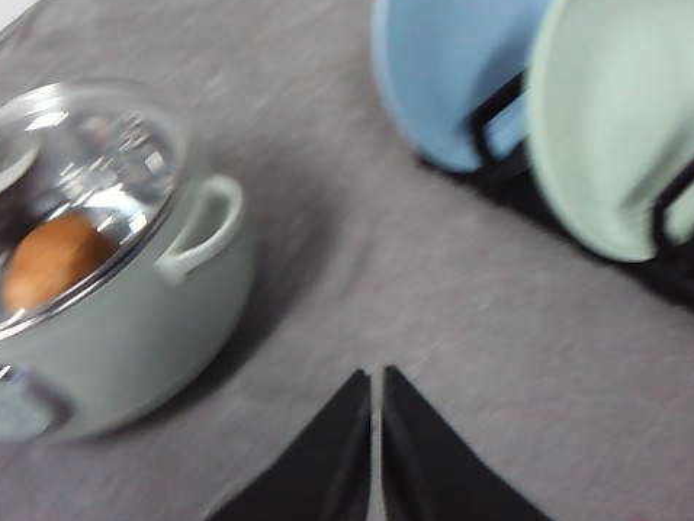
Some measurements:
Q1. Nearer to camera: the surface at (x=262, y=402), or the surface at (x=552, y=121)?
A1. the surface at (x=552, y=121)

Q2. Would you say the surface at (x=302, y=151) or the surface at (x=450, y=84) is farther from the camera?
A2. the surface at (x=302, y=151)

Q3. Along the viewing direction, how far away is the surface at (x=145, y=22) in centimetres?
A3. approx. 87.2 cm

Q4. Determine whether the surface at (x=411, y=105) is positioned at a distance of less than 80 cm from the camera. (Y/N)
A4. Y

Q5. How distant is the surface at (x=302, y=151) from the surface at (x=450, y=84) in centimetres?
A5. approx. 17.4 cm

